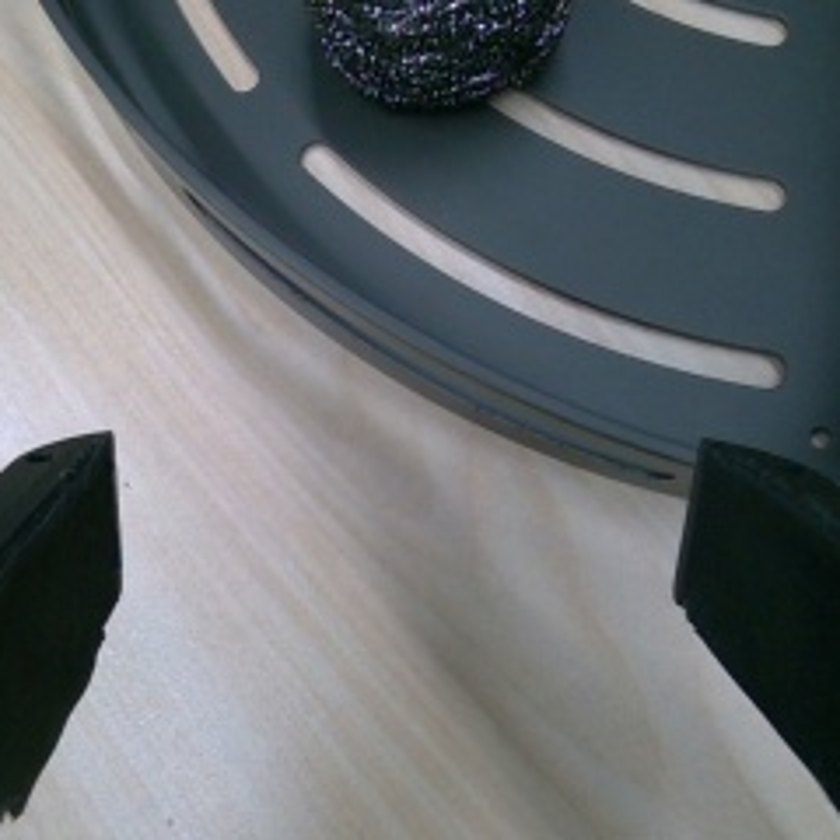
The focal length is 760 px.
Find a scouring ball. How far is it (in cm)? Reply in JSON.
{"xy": [432, 54], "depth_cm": 15.6}
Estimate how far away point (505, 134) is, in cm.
17.7
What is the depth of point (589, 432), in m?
0.134
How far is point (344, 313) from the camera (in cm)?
14.1
